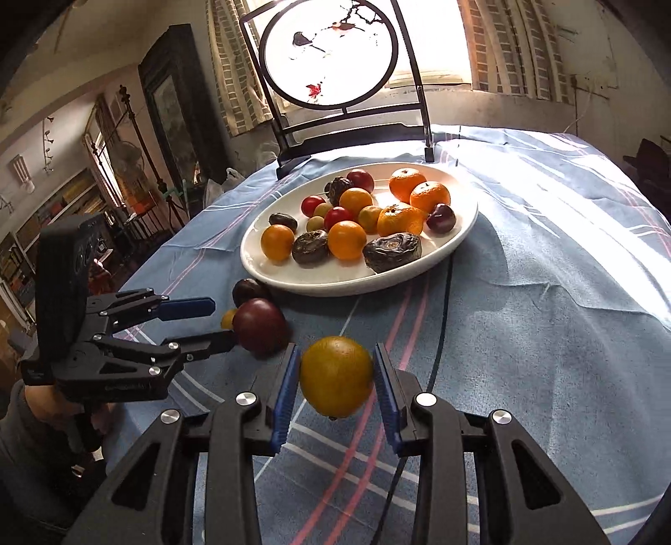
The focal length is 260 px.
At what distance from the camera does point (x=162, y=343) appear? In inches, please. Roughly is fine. Around 6 inches
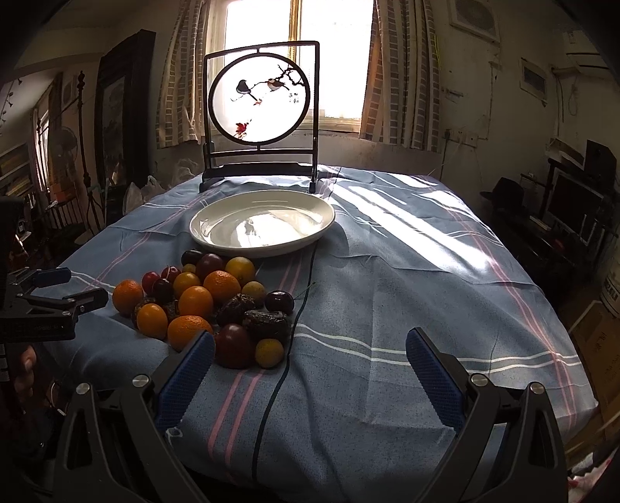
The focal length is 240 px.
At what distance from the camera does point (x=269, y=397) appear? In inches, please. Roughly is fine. Around 6 inches
